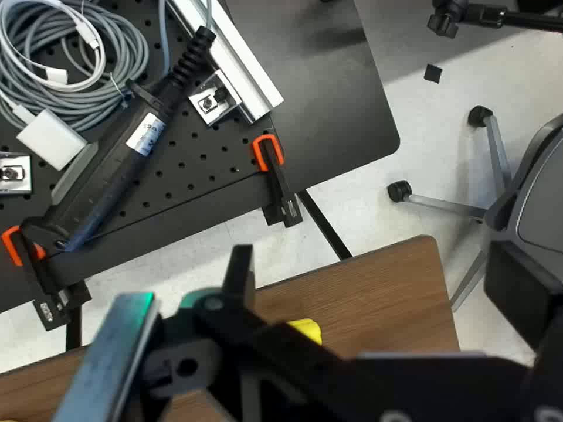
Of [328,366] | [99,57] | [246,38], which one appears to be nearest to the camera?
[328,366]

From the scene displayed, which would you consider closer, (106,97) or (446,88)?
(106,97)

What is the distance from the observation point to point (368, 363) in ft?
0.30

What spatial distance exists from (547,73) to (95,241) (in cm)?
160.9

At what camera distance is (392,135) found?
0.54 meters

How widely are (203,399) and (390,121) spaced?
0.44 m

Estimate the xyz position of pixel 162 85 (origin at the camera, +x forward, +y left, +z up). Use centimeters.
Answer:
(43.4, 11.8, 12.4)

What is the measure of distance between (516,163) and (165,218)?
138.8cm

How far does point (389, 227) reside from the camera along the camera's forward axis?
4.499 feet

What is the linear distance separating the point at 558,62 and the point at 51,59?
1.65 metres

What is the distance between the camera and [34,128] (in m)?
0.41

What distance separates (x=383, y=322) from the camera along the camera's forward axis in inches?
24.52

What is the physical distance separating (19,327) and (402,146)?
1.20 metres

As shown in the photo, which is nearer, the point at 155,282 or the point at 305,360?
the point at 305,360

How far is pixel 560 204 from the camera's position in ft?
3.01

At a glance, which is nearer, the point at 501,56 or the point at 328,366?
the point at 328,366

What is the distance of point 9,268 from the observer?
45.1cm

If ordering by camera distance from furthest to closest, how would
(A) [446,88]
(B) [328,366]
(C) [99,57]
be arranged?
(A) [446,88] > (C) [99,57] > (B) [328,366]

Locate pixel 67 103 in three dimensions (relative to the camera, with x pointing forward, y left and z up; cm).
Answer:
(43.2, 20.9, 10.5)

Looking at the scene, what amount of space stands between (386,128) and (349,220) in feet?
2.69

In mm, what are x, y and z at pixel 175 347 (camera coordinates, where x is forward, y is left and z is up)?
(111, 27, -35)

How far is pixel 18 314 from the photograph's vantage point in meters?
1.14

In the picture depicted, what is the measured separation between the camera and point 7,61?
16.47 inches
